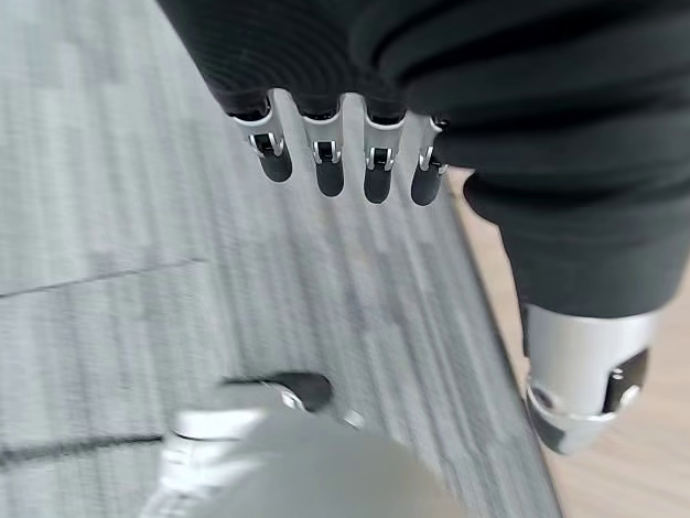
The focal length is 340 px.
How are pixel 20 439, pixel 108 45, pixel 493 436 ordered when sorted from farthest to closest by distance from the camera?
1. pixel 108 45
2. pixel 493 436
3. pixel 20 439

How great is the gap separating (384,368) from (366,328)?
74 millimetres

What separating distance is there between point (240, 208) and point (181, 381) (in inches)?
11.84

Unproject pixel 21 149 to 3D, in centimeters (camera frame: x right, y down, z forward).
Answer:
(-53.2, -17.9, 59.1)

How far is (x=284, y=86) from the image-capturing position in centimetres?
8.1

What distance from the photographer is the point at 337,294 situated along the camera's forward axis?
1.993 feet

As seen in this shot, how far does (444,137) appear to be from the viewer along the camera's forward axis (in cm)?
6.6

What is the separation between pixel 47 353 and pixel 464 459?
0.670m

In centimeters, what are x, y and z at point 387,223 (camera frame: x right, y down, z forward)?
(8.2, -6.8, 66.5)

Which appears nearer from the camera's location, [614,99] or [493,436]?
[614,99]

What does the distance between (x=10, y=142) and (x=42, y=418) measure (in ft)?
1.466

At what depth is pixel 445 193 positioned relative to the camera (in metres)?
0.703

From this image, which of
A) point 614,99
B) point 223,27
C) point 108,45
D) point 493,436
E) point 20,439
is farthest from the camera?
point 108,45

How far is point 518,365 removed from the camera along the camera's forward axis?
620mm

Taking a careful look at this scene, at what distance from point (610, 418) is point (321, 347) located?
0.514 m

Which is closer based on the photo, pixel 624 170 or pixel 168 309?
pixel 624 170

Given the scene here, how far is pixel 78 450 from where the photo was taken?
0.483 meters

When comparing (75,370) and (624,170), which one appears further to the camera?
(75,370)

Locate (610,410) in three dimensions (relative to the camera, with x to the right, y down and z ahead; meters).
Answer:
(0.067, 0.038, 0.084)

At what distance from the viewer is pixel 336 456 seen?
0.887ft

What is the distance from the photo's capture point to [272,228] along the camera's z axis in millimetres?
623

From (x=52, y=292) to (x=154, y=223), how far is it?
178 millimetres

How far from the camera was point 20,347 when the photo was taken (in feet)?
1.662
